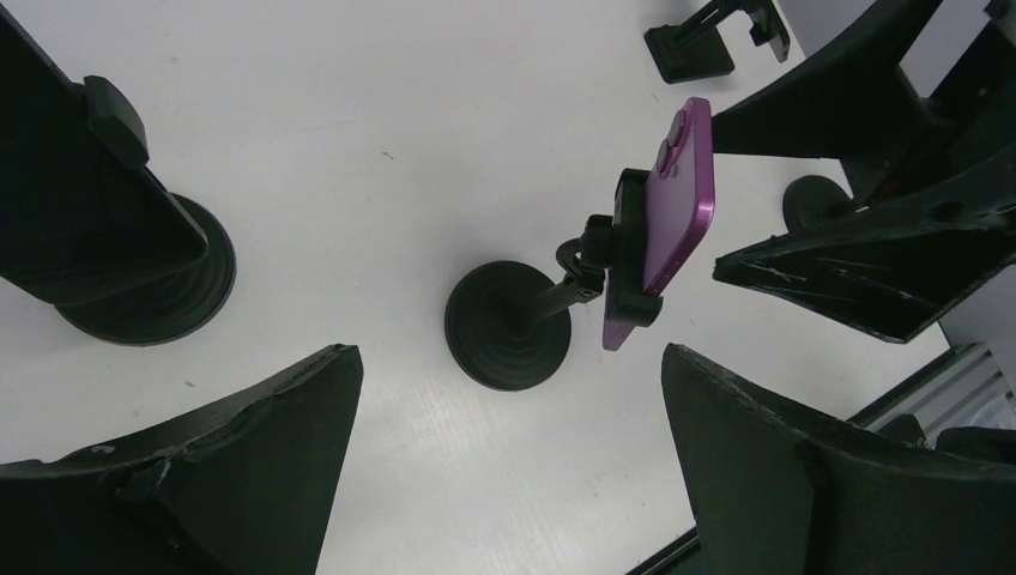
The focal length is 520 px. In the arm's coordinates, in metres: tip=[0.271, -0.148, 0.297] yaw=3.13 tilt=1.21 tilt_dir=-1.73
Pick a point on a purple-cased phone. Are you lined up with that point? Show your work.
Purple-cased phone: pixel (678, 186)
Going straight down, the gripper lands at: (378, 418)
Gap right in the picture ~ 0.082 m
Gap up in the picture ~ 0.081 m
Picture right, in the arm's axes = (cos(yaw), sin(yaw)) = (cos(3.13), sin(3.13)) = (-1.000, 0.012)
Picture up, in the arm's axes = (-sin(yaw), cos(yaw)) = (-0.012, -1.000)
Move = gap right * picture right + gap up * picture up = 0.082 * (-1.000, 0.012) + 0.081 * (-0.012, -1.000) = (-0.083, -0.080) m
New position = tip + move = (0.271, -0.148) + (-0.083, -0.080) = (0.188, -0.228) m
Distance to move = sqrt((-0.083)**2 + (-0.080)**2) = 0.115 m
Lined up (within 0.02 m)? 0.115 >= 0.02, so no
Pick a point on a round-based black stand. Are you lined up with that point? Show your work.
Round-based black stand: pixel (509, 353)
Going straight down, the gripper lands at: (378, 418)
Gap right in the picture ~ 0.099 m
Gap up in the picture ~ 0.054 m
Picture right, in the arm's axes = (cos(yaw), sin(yaw)) = (cos(3.13), sin(3.13)) = (-1.000, 0.012)
Picture up, in the arm's axes = (-sin(yaw), cos(yaw)) = (-0.012, -1.000)
Move = gap right * picture right + gap up * picture up = 0.099 * (-1.000, 0.012) + 0.054 * (-0.012, -1.000) = (-0.100, -0.053) m
New position = tip + move = (0.271, -0.148) + (-0.100, -0.053) = (0.171, -0.201) m
Distance to move = sqrt((-0.100)**2 + (-0.053)**2) = 0.113 m
Lined up (within 0.02 m)? 0.113 >= 0.02, so no
